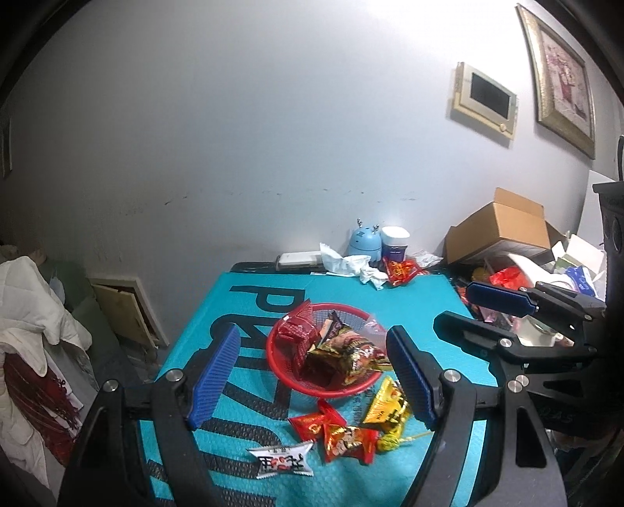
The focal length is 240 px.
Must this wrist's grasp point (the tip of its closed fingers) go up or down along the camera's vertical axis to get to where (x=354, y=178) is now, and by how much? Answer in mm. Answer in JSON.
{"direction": "up", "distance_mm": 248}

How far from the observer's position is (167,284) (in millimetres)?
752

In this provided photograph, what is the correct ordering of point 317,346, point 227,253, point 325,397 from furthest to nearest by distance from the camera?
1. point 227,253
2. point 317,346
3. point 325,397

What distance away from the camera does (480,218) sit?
1.476ft

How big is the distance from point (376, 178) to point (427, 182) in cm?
14.3

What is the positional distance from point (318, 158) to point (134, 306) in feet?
2.884

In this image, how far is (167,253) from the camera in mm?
690

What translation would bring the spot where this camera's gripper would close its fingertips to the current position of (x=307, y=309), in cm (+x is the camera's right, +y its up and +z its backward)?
(-0.4, -3.8, -24.7)

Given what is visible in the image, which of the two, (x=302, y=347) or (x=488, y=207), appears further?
(x=488, y=207)

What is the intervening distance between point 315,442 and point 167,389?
0.262m

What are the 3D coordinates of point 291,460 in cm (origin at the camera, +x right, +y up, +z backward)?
(-2.0, -21.5, -19.7)

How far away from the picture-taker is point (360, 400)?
30.1 cm

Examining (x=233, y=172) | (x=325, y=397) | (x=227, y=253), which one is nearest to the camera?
(x=325, y=397)

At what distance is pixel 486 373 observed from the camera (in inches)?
11.71

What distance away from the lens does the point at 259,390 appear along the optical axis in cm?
31.8

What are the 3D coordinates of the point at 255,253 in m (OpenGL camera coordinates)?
(-0.158, 0.030, -0.677)

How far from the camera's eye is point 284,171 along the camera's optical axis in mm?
564

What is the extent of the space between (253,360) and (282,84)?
59.7cm

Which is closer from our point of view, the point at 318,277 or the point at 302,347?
the point at 302,347

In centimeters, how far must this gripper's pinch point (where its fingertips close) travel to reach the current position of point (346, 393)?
18.0

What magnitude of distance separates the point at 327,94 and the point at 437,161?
1.078ft

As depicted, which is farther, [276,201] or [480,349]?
[276,201]

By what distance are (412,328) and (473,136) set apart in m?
0.543

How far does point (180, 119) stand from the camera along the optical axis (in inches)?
19.23

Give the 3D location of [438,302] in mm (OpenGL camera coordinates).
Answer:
(286, -86, -477)

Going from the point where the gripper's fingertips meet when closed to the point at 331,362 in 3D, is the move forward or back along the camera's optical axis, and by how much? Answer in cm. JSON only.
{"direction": "forward", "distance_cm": 16.8}

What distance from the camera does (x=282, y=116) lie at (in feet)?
1.625
